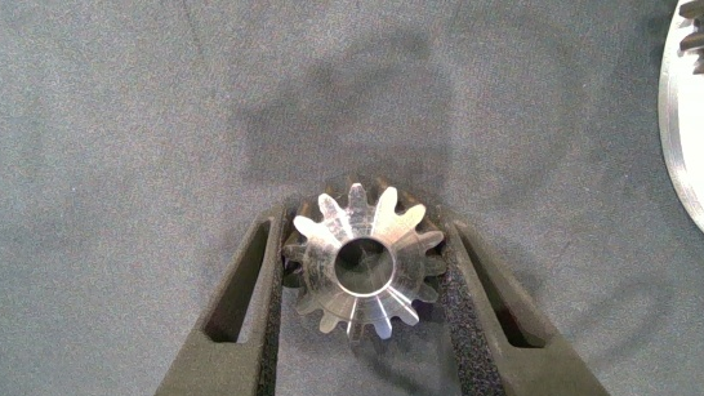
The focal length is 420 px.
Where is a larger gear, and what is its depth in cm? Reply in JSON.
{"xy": [368, 265], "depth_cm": 11.2}
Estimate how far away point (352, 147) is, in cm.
12.4
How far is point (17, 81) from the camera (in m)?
0.121
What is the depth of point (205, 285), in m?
0.135
